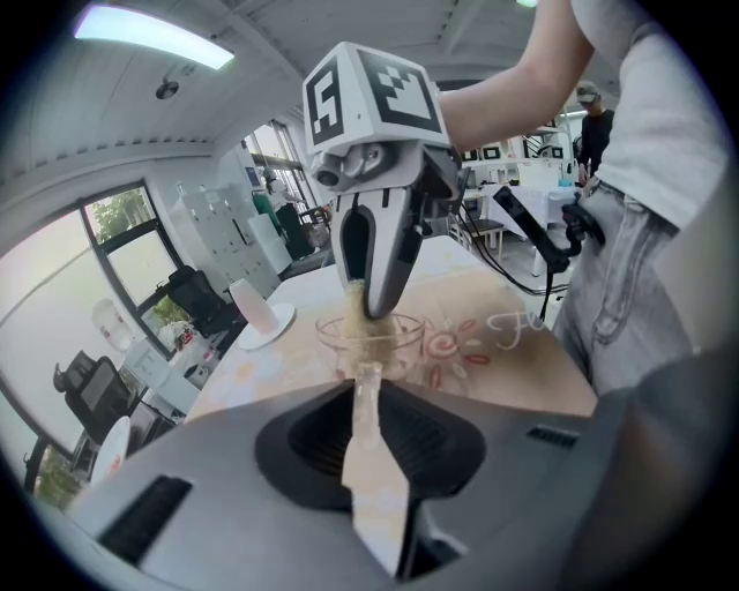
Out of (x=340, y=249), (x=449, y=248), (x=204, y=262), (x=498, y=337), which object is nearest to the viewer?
(x=340, y=249)

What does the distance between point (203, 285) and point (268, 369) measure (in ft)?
7.347

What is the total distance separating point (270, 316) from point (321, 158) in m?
0.350

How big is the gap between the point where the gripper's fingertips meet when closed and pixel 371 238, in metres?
0.094

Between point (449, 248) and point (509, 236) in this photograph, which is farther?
point (509, 236)

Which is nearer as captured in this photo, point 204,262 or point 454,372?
point 454,372

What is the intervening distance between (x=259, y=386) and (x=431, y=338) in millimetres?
268

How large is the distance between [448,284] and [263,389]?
35.2 centimetres

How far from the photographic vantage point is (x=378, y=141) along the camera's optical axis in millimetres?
82

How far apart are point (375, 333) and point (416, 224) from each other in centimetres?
8.8

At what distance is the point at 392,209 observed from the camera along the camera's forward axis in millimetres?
103

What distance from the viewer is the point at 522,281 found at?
4.032 feet

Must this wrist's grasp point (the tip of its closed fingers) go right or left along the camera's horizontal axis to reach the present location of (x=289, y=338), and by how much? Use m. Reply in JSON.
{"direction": "left", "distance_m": 0.155}

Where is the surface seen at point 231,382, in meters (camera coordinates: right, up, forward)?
(-0.246, -0.162, 0.251)

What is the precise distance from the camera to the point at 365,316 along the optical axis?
0.452 ft

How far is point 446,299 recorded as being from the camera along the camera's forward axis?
0.877 feet

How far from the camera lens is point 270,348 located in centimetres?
30.4

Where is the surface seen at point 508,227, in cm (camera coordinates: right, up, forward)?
(125.9, 58.7, 123.4)

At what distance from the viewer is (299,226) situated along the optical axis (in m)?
2.961

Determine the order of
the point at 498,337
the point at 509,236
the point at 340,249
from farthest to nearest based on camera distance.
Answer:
the point at 509,236
the point at 498,337
the point at 340,249

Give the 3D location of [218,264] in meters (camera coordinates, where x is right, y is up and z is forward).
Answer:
(-1.722, 0.343, 1.666)

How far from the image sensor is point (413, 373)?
0.184 meters

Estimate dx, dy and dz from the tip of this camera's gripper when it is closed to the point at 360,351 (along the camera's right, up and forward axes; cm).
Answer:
(-1.2, 0.7, 2.7)

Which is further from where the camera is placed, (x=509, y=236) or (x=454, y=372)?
(x=509, y=236)

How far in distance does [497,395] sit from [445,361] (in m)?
0.066

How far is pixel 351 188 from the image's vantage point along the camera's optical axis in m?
0.128

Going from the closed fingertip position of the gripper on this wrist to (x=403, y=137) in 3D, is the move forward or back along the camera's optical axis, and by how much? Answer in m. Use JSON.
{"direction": "back", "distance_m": 0.037}
